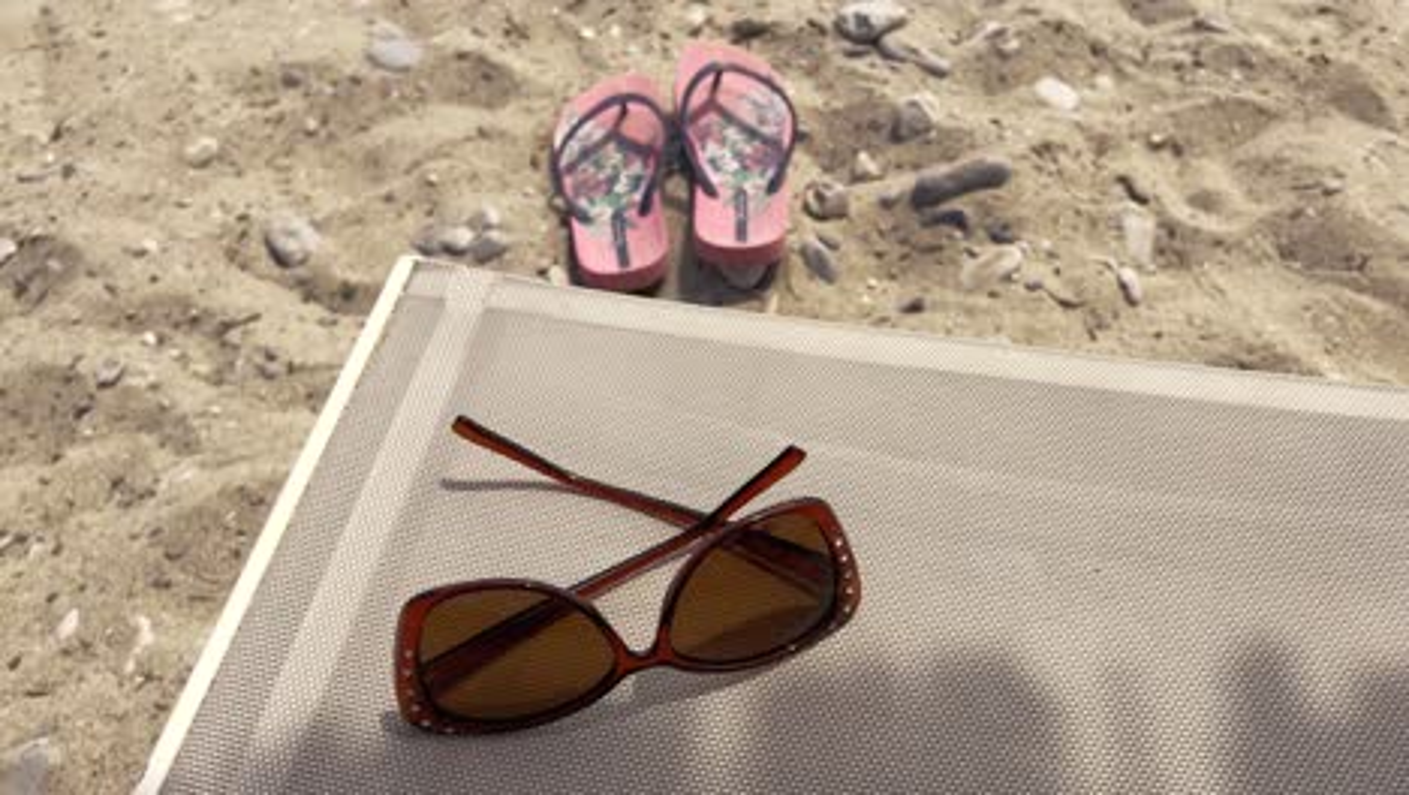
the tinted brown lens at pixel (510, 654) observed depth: 48.4 cm
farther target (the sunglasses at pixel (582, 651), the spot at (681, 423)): the spot at (681, 423)
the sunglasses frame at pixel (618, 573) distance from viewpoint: 51.0 cm
